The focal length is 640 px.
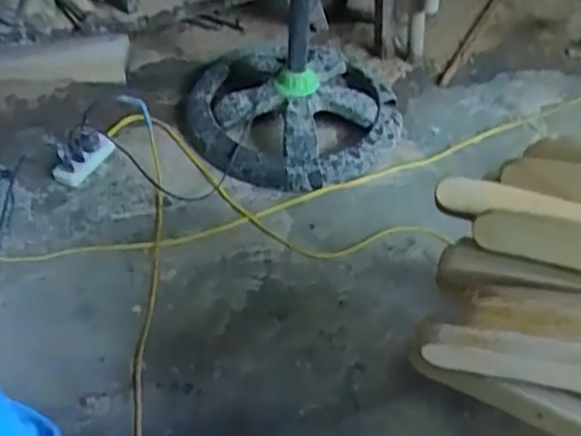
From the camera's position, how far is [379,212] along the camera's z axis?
1435 millimetres

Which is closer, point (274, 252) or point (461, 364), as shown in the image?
point (461, 364)

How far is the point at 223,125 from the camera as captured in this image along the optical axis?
1437mm

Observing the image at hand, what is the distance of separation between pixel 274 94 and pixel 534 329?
106.0 centimetres

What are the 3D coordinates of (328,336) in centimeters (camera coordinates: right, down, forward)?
(6.5, 20.3, 110.0)

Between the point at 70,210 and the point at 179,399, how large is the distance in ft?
1.474

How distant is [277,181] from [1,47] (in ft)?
2.039

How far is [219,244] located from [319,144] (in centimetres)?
45.5

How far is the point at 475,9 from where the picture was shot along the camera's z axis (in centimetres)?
197.7

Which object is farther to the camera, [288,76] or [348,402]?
[288,76]

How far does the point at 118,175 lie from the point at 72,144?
105mm

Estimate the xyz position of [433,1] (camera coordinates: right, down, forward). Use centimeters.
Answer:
(39.4, -59.5, 174.6)

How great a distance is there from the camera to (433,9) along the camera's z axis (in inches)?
70.07

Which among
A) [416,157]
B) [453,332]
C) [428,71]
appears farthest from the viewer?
[428,71]

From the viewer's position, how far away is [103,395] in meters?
1.020

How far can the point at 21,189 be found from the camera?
4.250ft

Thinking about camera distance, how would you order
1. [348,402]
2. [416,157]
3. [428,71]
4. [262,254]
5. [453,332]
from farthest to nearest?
1. [428,71]
2. [416,157]
3. [262,254]
4. [348,402]
5. [453,332]

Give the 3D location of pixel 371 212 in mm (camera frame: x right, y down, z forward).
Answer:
(182, -12, 1431)

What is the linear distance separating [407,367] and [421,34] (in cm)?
107.1

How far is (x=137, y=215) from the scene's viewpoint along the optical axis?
4.252ft

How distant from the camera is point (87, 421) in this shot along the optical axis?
0.990 m

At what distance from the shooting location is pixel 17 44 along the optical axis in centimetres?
127.9

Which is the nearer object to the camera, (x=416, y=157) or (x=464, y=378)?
(x=464, y=378)
